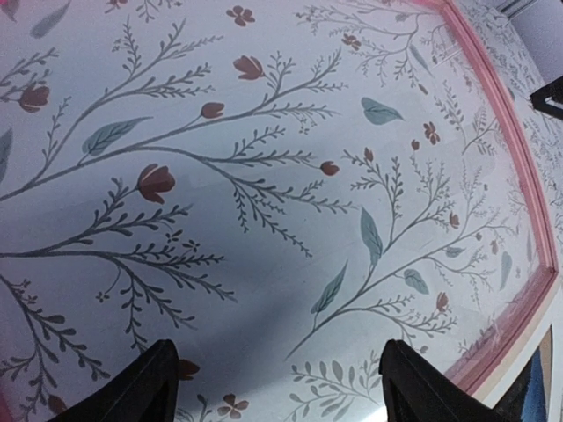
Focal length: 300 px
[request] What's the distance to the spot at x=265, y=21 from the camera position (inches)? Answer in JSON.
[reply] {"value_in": 5.9}
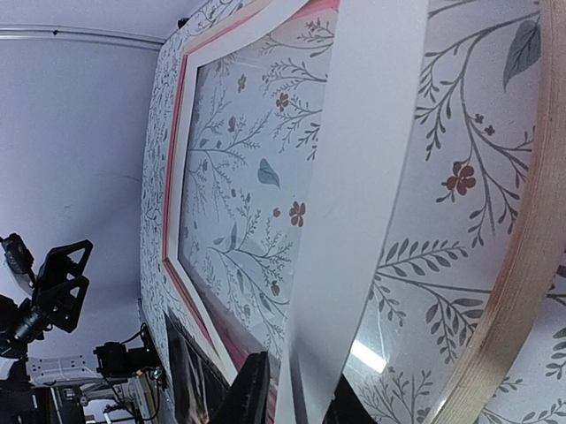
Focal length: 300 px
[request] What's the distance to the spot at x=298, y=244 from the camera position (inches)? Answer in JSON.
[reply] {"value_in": 7.6}
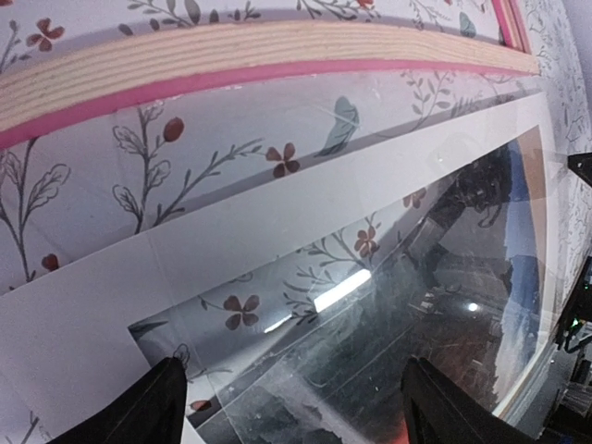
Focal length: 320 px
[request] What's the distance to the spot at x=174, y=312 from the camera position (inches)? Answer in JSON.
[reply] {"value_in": 3.8}
